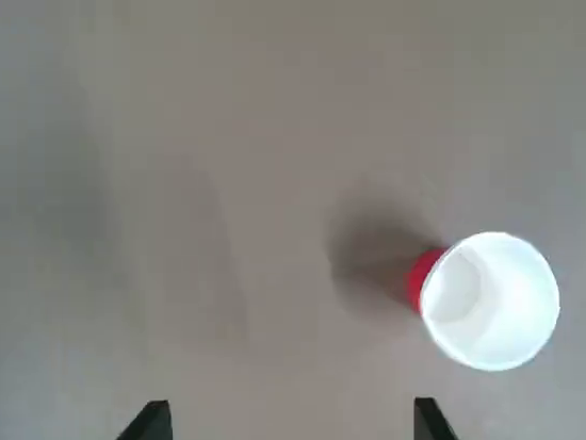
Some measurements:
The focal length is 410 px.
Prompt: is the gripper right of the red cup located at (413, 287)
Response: No

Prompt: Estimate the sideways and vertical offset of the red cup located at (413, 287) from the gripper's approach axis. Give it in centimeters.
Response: Go 7.2 cm to the right and 2.0 cm up.

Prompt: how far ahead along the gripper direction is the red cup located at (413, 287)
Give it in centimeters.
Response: 12.7 cm or so.

